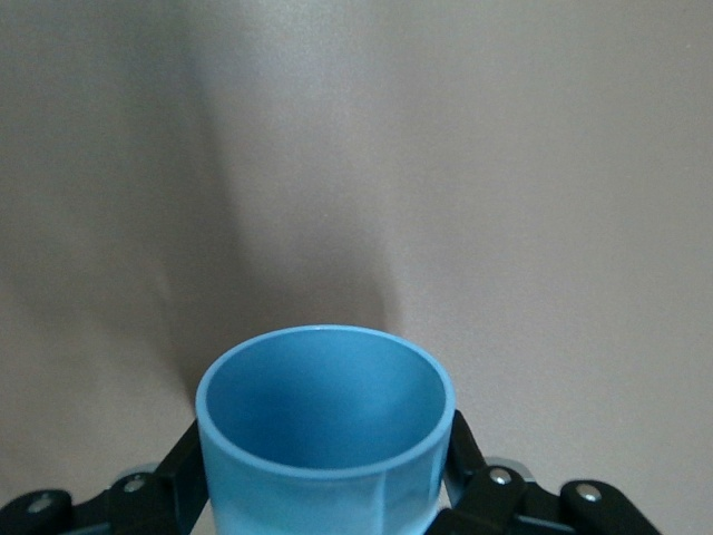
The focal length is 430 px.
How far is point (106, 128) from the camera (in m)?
0.16
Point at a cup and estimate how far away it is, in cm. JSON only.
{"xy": [325, 420], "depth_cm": 16.4}
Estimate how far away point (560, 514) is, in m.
0.10
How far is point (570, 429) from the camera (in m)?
0.20
